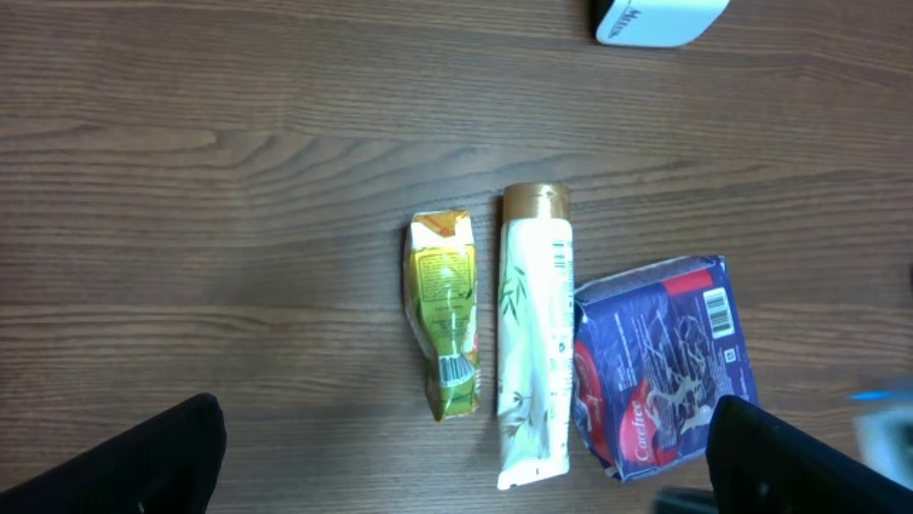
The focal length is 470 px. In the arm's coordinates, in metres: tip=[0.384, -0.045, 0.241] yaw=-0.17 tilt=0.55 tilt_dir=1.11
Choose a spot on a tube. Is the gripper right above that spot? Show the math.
Tube: at (537, 237)
Spot straight below the gripper: (396, 327)
Offset right in the image ≈ 0.090 m
Offset up in the image ≈ 0.063 m
Image right, in the arm's axes = (cos(yaw), sin(yaw)) = (cos(-0.17), sin(-0.17)) = (0.986, -0.169)
Image up, in the arm's axes = (-sin(yaw), cos(yaw)) = (0.169, 0.986)
Move = offset right × image right + offset up × image up = 0.090 × (0.986, -0.169) + 0.063 × (0.169, 0.986) = (0.099, 0.047) m
Target = tip + move = (0.384, -0.045) + (0.099, 0.047) = (0.483, 0.002) m
Distance to move = √(0.099² + 0.047²) = 0.110 m
Lined up (within 0.02 m)? 0.110 ≥ 0.02, so no
